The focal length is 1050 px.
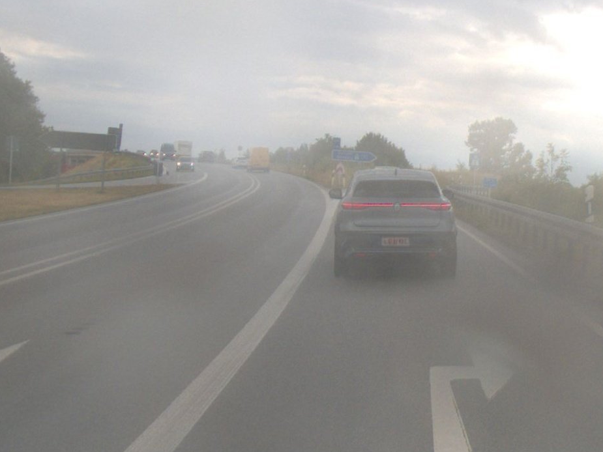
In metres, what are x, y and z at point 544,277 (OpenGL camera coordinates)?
(3.46, -0.71, -14.83)

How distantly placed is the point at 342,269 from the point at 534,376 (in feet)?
20.6

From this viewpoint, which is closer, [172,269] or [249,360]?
[249,360]

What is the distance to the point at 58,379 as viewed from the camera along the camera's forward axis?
7921 mm

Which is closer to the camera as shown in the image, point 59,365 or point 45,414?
point 45,414

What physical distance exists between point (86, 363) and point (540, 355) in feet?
11.8

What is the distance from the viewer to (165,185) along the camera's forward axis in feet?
197

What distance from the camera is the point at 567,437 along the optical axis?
5959 mm

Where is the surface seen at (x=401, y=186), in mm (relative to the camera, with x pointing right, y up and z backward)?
(1310, 492, -13832)

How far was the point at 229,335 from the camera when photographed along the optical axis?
9.82 metres

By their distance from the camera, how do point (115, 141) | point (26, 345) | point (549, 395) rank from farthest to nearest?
1. point (115, 141)
2. point (26, 345)
3. point (549, 395)

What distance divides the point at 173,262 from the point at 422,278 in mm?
4953

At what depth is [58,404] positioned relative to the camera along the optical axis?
7.06 m

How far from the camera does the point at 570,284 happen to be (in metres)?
13.7

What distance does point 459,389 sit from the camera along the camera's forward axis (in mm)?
7369

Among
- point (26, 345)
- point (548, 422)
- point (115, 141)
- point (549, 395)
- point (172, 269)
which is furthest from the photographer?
point (115, 141)

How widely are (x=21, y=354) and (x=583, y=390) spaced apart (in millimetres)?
4568

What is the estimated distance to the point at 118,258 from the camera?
17.1m

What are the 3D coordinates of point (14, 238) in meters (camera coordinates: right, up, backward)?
(-5.76, -0.23, -22.32)

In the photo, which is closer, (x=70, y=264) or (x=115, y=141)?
(x=70, y=264)

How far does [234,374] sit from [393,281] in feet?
20.1

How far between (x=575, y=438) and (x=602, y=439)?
162mm

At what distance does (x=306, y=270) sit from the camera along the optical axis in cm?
1580
